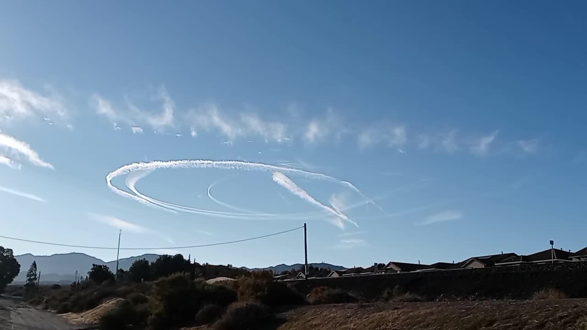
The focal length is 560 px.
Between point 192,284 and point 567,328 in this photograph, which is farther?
point 192,284

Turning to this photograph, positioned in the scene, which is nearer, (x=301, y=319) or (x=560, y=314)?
(x=560, y=314)

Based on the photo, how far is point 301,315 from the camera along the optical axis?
2791cm

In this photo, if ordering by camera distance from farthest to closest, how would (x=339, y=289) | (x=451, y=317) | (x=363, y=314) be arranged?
(x=339, y=289)
(x=363, y=314)
(x=451, y=317)

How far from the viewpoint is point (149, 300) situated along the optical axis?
135 feet

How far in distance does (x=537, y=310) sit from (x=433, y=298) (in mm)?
22508

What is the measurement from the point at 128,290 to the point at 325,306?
54.5m

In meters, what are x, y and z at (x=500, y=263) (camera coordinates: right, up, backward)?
(24.63, -11.78, -67.25)

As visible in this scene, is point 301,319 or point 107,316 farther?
point 107,316

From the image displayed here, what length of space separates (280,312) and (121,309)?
1547 centimetres

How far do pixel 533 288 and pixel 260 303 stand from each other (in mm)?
16933

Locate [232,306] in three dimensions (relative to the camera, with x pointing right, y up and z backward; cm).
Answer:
(-337, -779, -3106)

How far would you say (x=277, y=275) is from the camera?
74875 millimetres

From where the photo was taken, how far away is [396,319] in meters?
21.0

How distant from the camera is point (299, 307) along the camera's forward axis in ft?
103

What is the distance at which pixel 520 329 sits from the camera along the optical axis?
51.2 feet

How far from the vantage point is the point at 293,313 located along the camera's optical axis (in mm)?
29250

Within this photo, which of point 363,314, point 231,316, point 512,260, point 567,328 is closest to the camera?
point 567,328

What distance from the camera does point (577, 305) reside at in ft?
53.5

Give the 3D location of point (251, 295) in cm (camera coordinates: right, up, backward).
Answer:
(-258, -812, -3509)

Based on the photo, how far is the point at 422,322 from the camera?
19.4 metres

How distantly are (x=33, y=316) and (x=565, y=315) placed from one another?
6985 cm

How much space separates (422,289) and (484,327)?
24898 millimetres
